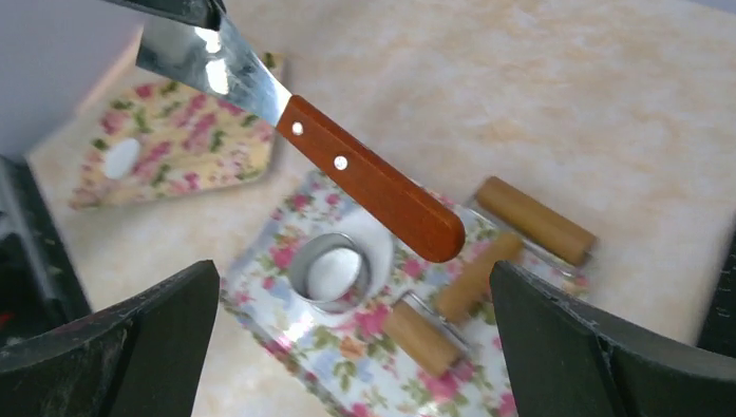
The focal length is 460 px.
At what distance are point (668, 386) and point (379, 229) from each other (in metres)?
0.39

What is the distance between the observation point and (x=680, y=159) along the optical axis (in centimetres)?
40.2

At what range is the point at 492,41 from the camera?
1.769 feet

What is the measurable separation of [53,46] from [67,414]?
834mm

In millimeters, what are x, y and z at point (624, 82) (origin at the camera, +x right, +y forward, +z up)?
(259, 457, 127)

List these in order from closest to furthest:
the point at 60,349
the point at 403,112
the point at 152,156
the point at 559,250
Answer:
the point at 60,349 → the point at 559,250 → the point at 403,112 → the point at 152,156

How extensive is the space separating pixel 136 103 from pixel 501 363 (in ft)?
2.07

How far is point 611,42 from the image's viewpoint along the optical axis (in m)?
0.49

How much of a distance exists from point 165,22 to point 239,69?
0.06 metres

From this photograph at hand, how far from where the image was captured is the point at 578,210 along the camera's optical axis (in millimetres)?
408

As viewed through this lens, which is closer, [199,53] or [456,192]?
[199,53]

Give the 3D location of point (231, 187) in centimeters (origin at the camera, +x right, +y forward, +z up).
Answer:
(-16.4, 55.1, 2.5)

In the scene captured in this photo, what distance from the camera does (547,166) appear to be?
438mm

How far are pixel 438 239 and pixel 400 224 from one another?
0.02m

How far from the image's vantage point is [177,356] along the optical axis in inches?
4.45

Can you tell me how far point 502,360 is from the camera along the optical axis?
14.34 inches

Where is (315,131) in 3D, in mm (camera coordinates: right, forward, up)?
(-27, 232, 39)

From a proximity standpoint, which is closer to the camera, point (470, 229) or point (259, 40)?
point (470, 229)

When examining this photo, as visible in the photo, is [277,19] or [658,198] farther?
[277,19]

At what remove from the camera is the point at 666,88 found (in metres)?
0.44

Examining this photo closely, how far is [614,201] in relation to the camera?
0.40 meters

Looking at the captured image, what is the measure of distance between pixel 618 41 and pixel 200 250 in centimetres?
51.2

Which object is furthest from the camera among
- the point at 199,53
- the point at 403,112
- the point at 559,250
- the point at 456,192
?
the point at 403,112
